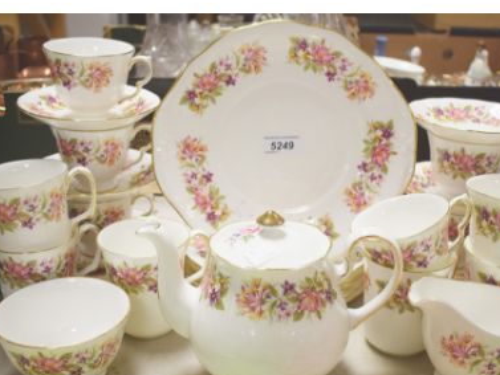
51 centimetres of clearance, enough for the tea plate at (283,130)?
Yes.
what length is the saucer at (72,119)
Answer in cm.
13.7
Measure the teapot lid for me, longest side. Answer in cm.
10.1
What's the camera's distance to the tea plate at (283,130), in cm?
106.9
